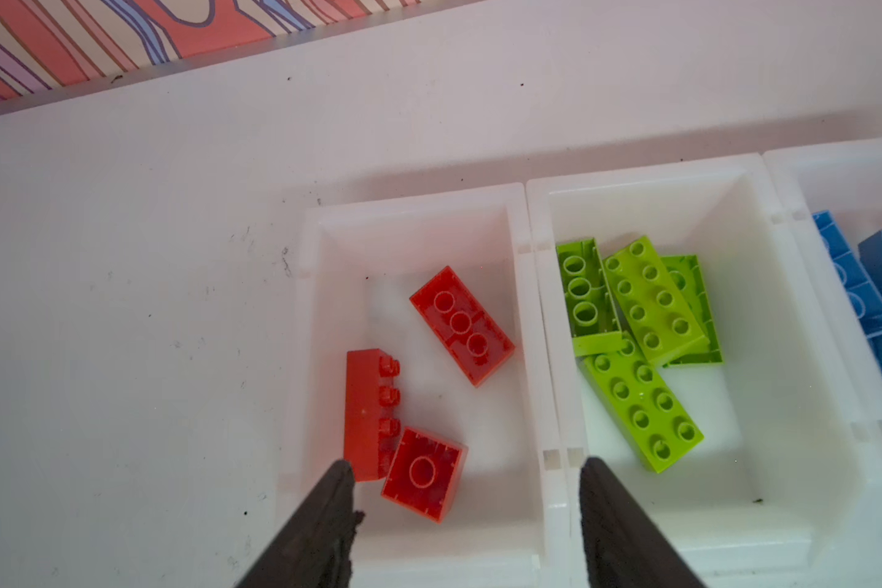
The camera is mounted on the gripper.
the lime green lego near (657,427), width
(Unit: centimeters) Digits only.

3.3

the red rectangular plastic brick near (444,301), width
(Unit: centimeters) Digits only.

3.1

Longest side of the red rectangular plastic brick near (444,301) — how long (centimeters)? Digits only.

6.4

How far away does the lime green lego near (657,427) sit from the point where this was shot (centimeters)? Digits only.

22.0

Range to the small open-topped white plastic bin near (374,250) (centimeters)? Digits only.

25.2

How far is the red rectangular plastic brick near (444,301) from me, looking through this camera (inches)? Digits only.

10.0

